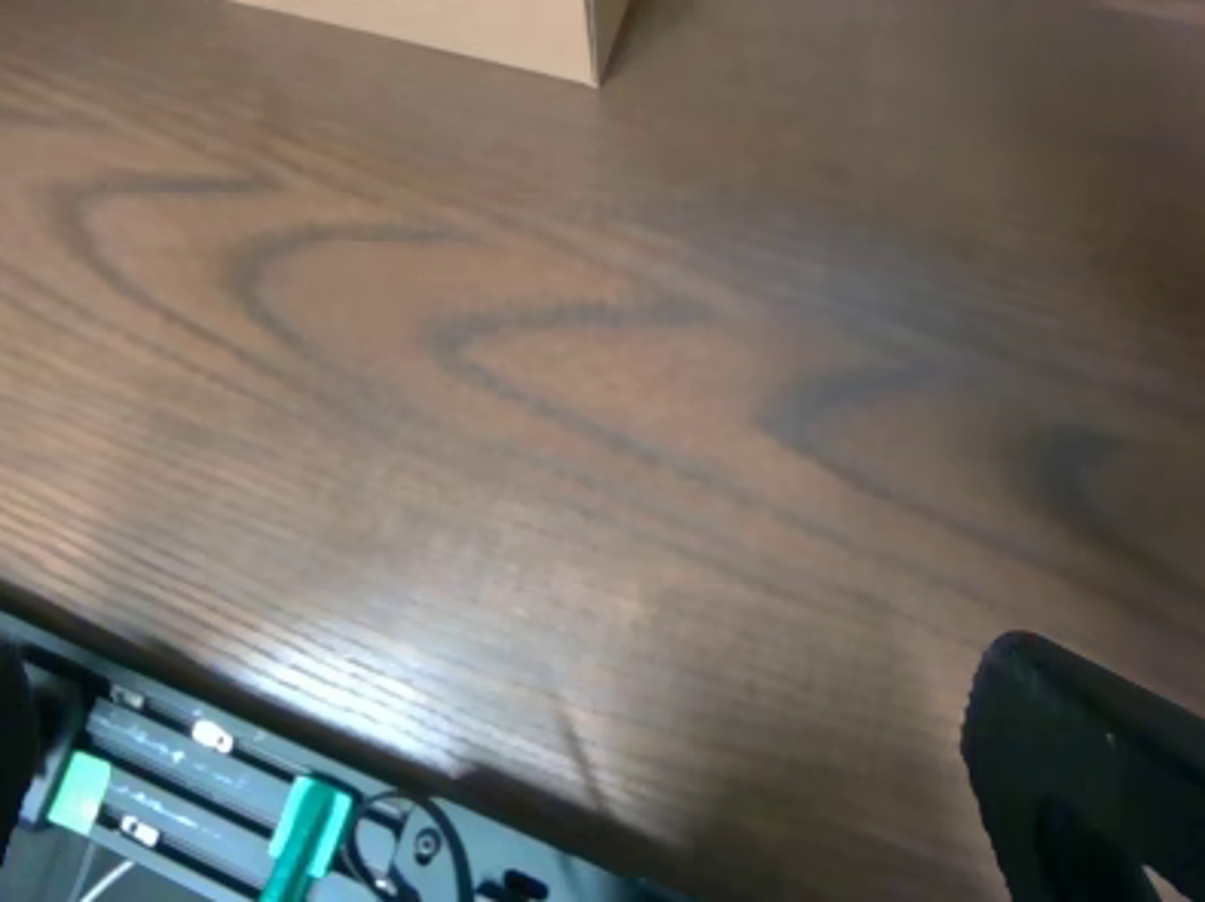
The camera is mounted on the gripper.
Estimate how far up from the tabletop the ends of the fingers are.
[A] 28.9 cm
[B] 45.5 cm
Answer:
A
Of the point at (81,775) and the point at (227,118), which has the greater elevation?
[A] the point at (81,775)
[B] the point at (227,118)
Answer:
A
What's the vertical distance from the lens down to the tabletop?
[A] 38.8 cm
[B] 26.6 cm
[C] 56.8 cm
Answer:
A
